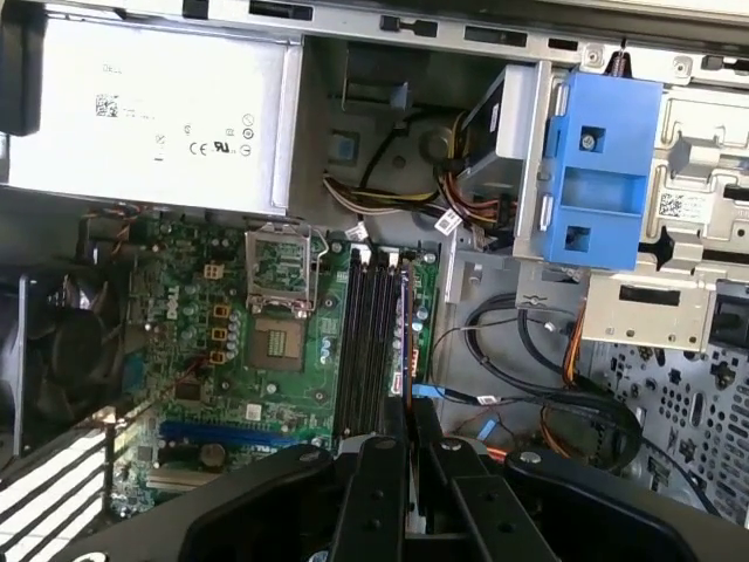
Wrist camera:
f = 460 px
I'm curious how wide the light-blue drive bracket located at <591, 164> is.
1.8 in
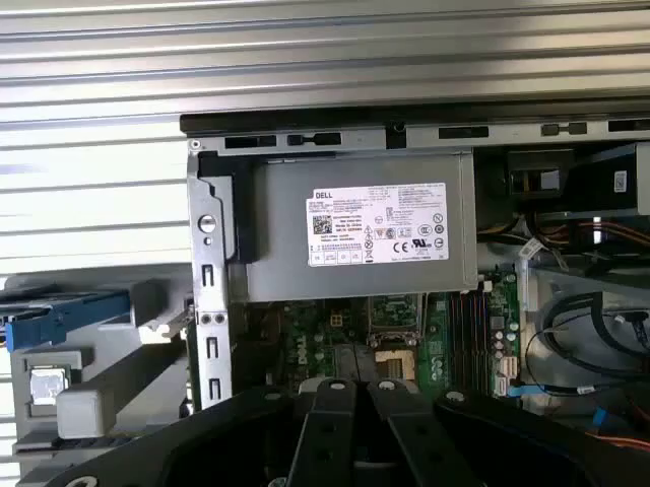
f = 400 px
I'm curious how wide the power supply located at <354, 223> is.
3.0 in
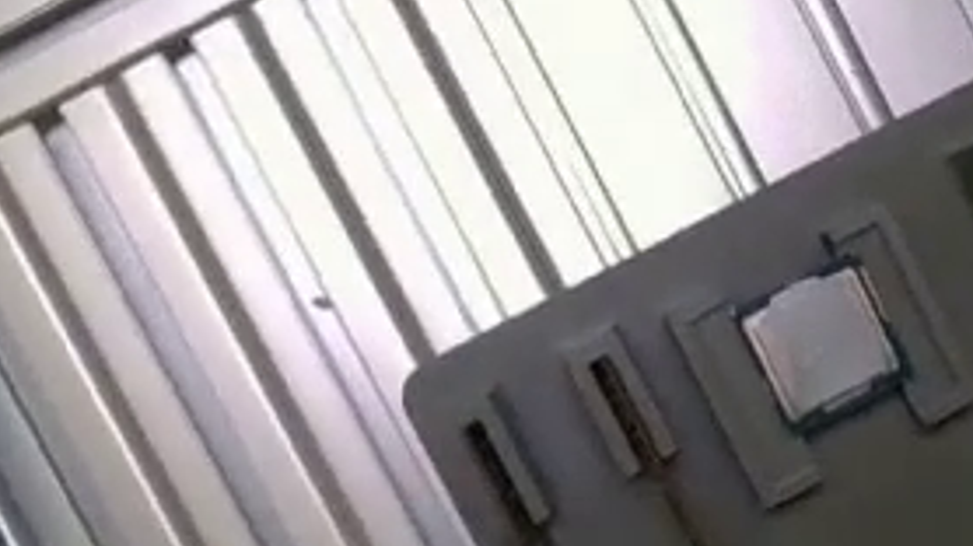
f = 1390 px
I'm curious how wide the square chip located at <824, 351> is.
1.3 in
